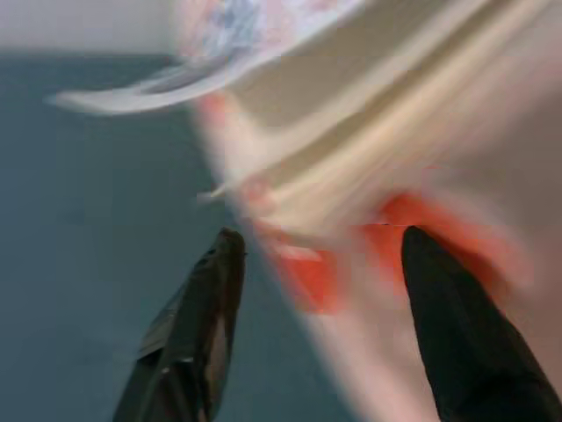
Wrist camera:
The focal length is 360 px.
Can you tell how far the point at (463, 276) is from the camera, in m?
0.079 metres
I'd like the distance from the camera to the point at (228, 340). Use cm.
8.0 centimetres
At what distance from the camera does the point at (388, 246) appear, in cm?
10.6 centimetres
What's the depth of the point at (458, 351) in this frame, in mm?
71 millimetres
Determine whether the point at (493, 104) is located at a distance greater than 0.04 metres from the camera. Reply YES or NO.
YES
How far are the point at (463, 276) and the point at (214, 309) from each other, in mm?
54 millimetres
